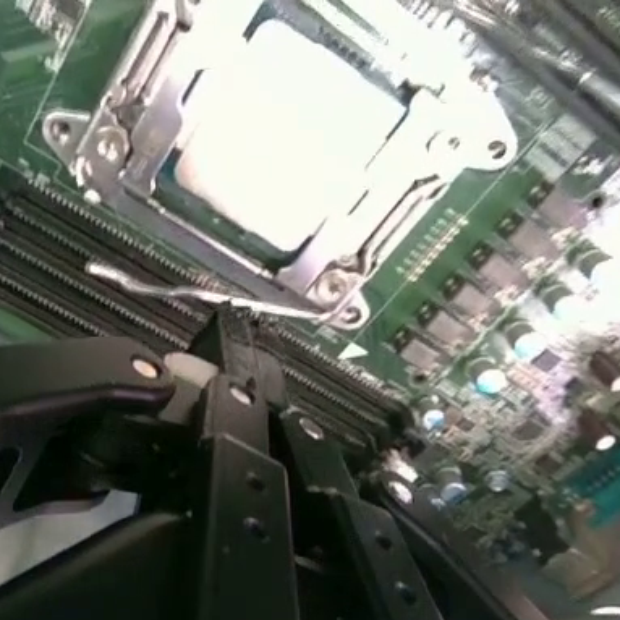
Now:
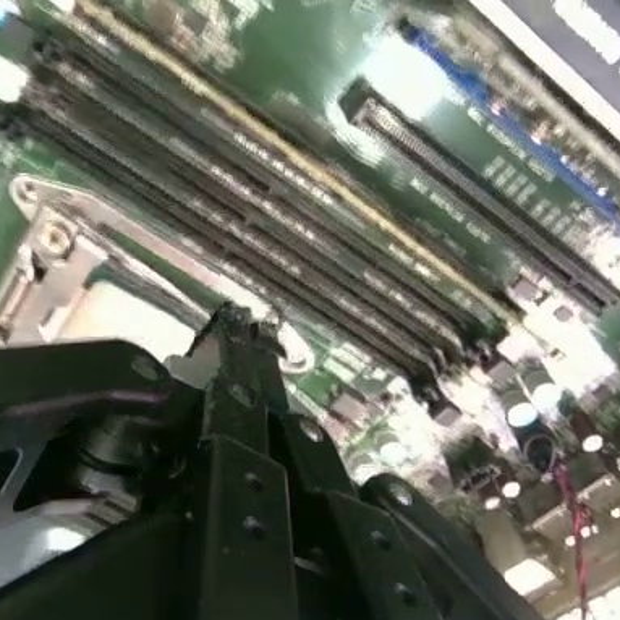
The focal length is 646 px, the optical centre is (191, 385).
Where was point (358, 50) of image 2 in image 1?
out of view
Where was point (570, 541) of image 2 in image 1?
out of view
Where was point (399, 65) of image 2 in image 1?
out of view
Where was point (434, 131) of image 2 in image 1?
out of view
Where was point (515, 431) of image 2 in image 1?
out of view
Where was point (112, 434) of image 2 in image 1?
moved
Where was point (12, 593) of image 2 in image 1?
on the gripper
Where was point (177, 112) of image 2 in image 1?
out of view
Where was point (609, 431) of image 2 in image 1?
out of view
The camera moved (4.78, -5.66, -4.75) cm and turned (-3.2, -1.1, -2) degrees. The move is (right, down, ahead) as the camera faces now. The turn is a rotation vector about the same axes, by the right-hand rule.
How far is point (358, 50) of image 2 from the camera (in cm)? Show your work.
In image 1: out of view, so can't triangulate
Estimated depth ≈ 14.8 cm
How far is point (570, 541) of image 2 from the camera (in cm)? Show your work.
In image 1: out of view, so can't triangulate
Estimated depth ≈ 21.4 cm
